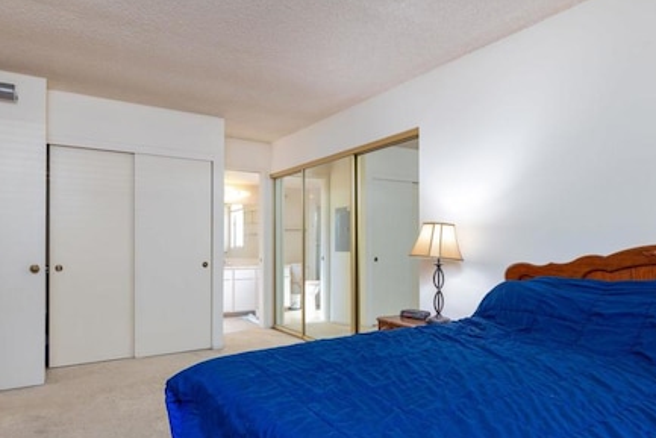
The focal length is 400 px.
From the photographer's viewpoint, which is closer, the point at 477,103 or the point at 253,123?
the point at 477,103

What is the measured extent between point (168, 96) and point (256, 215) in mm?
2572

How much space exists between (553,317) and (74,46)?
10.8 ft

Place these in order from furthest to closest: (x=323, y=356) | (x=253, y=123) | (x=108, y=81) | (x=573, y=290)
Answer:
(x=253, y=123) → (x=108, y=81) → (x=573, y=290) → (x=323, y=356)

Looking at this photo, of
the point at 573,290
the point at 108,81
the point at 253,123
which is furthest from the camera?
the point at 253,123

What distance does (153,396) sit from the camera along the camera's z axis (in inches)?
110

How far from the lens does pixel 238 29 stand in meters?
2.52

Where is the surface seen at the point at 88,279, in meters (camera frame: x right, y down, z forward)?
(-2.21, 0.56, 3.51)

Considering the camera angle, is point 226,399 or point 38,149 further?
point 38,149

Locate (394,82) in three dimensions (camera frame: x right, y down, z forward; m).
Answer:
(0.53, -1.12, 3.47)

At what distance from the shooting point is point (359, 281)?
3979 millimetres

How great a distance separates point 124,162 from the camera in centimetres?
374

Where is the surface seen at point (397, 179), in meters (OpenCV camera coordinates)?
(0.72, -0.41, 4.46)

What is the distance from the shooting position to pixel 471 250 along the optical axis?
2.91m

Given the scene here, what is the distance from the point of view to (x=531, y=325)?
2.10m

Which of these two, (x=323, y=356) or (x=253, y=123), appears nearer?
(x=323, y=356)

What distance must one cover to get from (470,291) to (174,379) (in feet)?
6.87

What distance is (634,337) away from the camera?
5.83 ft

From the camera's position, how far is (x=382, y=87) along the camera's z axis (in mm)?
3562

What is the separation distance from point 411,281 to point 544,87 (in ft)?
8.13

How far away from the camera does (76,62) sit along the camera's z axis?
2.87m

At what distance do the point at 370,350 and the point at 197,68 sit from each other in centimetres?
245

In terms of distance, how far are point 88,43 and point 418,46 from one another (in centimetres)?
221
